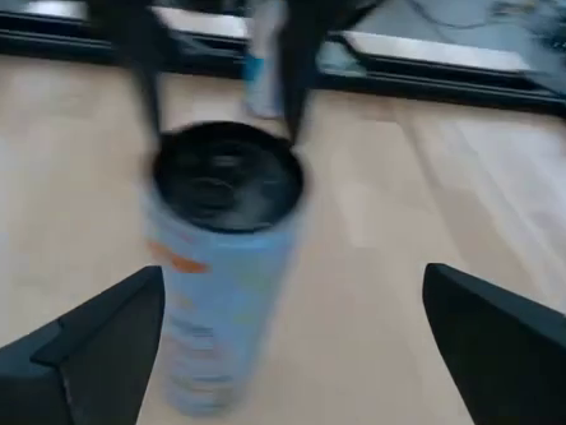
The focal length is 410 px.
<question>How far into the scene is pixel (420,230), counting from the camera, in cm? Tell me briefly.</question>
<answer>Measured from the camera, pixel (420,230) is 36.5 cm away.</answer>
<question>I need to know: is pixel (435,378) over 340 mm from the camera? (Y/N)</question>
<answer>N</answer>
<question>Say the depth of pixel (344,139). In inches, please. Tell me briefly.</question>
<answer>Looking through the camera, pixel (344,139) is about 17.3 in away.</answer>
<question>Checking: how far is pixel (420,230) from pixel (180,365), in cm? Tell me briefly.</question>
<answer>The distance from pixel (420,230) to pixel (180,365) is 24.6 cm.</answer>
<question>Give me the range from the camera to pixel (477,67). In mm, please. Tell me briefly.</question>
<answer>Looking through the camera, pixel (477,67) is about 587 mm away.</answer>
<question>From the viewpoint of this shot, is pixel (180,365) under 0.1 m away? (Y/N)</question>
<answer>N</answer>
